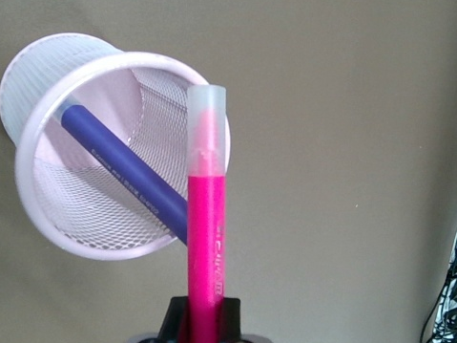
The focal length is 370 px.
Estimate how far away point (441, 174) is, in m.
0.582
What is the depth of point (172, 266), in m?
0.325
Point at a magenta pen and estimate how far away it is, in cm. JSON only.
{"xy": [204, 98], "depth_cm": 13.5}
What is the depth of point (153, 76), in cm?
19.7
